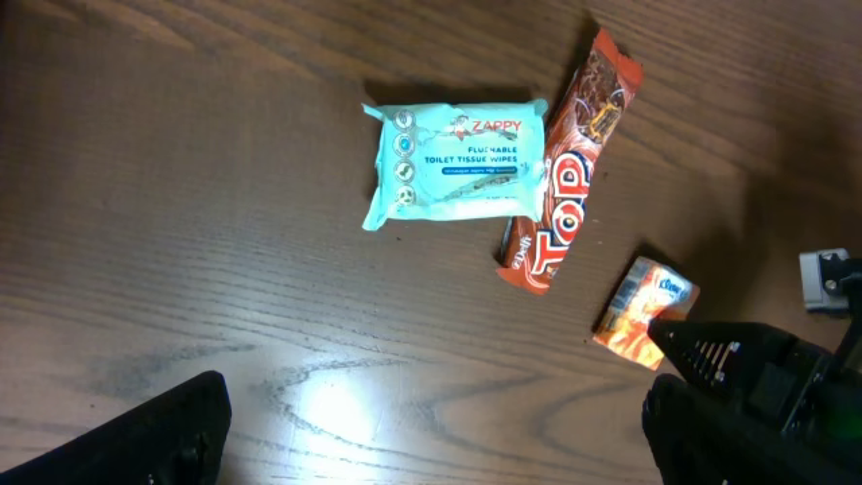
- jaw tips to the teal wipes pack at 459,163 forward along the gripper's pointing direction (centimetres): 19.9
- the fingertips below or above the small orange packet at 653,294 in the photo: below
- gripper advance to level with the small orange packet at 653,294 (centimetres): 20.6
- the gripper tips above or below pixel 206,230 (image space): below
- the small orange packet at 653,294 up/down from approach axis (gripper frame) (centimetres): 10.5 down
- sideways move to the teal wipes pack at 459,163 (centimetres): 1.6 right
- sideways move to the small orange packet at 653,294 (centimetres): 16.4 right
